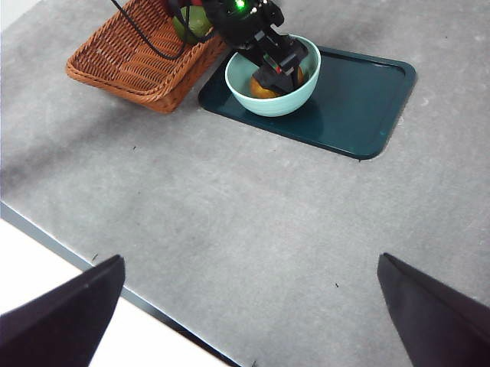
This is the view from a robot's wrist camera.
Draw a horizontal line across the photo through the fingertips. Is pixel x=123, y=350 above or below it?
below
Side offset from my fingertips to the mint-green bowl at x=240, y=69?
14 mm to the left
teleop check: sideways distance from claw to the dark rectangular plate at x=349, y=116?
124 mm to the right
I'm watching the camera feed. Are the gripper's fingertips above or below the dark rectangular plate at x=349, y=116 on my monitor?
below
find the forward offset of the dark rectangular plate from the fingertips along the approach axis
333 mm
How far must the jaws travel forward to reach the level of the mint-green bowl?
374 mm
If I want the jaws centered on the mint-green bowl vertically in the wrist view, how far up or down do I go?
47 mm up
